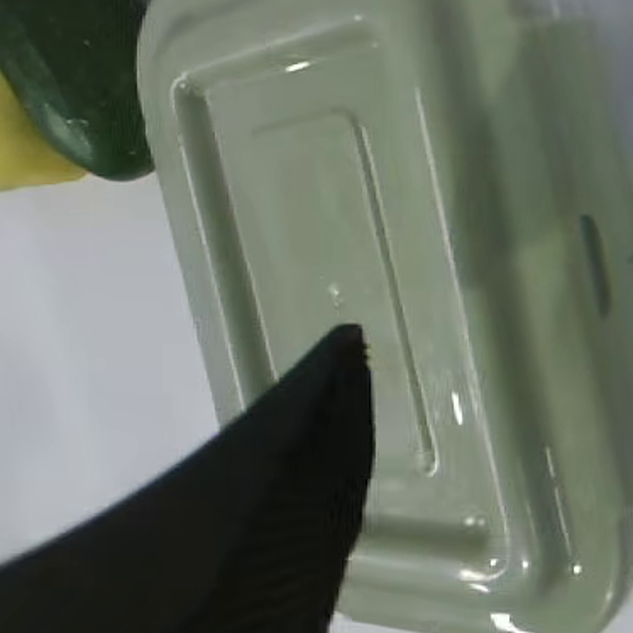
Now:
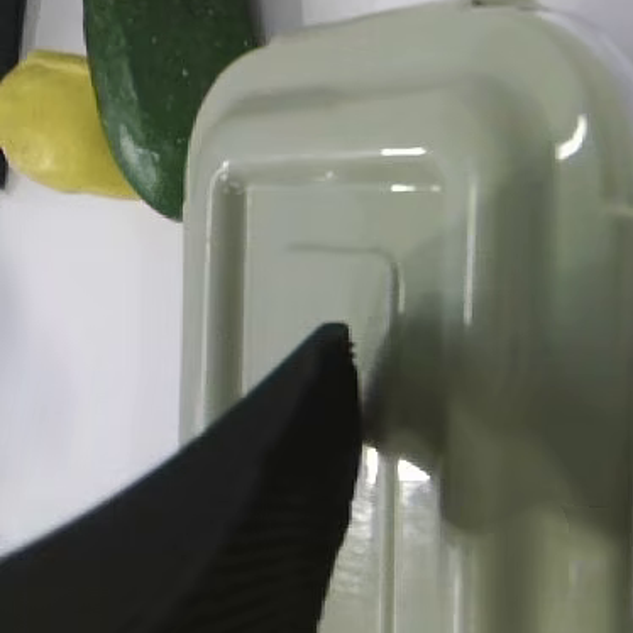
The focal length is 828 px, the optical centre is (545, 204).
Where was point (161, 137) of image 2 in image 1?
[84, 104]
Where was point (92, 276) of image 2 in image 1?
[46, 268]
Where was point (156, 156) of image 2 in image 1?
[85, 122]
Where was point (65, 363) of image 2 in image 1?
[45, 355]
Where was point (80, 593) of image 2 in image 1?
on the gripper
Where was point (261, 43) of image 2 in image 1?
[145, 3]
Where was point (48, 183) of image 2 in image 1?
out of view
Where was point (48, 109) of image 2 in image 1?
out of view
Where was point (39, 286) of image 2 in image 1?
out of view
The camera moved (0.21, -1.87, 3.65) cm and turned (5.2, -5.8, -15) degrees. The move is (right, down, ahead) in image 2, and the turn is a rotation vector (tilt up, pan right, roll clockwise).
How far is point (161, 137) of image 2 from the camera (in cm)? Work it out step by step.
In image 1: (84, 104)
Lens distortion: small
Corrected for the turn = (84, 104) rotated by (-5.2, 5.8, 15) degrees = (221, 83)
Disparity in x = 221 − 161 = 60 px
Pixels from centre = 221 − 545 = -324 px
Depth = (focal length × move right − pixels from centre × move ahead) ÷ disparity = (828 × 0.21 − (-324) × 3.65) ÷ 60 = (173.88 − (-1182.6)) ÷ 60 = 1356.48 ÷ 60 = 22.6 cm
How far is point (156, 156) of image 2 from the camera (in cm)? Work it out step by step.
In image 1: (85, 122)
Lens distortion: small
Corrected for the turn = (85, 122) rotated by (-5.2, 5.8, 15) degrees = (217, 100)
Disparity in x = 217 − 156 = 61 px
Pixels from centre = 217 − 545 = -328 px
Depth = (focal length × move right − pixels from centre × move ahead) ÷ disparity = (828 × 0.21 − (-328) × 3.65) ÷ 61 = (173.88 − (-1197.2)) ÷ 61 = 1371.08 ÷ 61 = 22.5 cm
